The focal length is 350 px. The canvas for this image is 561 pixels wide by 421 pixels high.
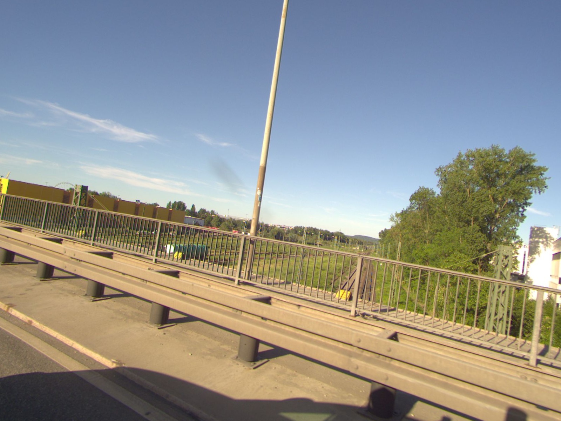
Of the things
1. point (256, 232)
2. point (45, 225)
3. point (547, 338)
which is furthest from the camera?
point (547, 338)

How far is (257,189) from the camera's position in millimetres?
7275

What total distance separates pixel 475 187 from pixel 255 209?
8073 centimetres

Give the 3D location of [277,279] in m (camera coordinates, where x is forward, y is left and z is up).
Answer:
(70.72, 0.50, -13.53)

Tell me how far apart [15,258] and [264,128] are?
5187 mm

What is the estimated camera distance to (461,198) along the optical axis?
75064 mm

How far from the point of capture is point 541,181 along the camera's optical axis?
72.6m

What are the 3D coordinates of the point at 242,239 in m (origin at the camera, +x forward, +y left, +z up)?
(6.94, 0.74, -0.55)

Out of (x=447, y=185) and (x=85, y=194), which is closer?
(x=85, y=194)

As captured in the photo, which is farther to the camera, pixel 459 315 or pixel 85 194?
pixel 459 315

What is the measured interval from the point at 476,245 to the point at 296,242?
259 feet

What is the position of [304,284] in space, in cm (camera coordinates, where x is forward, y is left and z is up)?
(6701, -482, -1397)

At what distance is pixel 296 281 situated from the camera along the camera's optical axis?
63546mm

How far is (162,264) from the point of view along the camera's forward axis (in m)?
8.18

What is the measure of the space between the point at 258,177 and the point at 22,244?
4031mm

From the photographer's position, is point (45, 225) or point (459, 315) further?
point (459, 315)

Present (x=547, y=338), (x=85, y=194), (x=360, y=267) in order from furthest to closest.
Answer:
1. (x=547, y=338)
2. (x=85, y=194)
3. (x=360, y=267)

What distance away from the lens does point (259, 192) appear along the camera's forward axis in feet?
23.9

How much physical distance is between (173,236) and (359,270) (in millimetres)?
4485

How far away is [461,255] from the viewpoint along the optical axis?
40128 millimetres

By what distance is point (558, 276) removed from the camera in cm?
7238

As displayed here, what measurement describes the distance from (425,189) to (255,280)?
43.2 metres

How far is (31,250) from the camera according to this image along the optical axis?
16.7ft
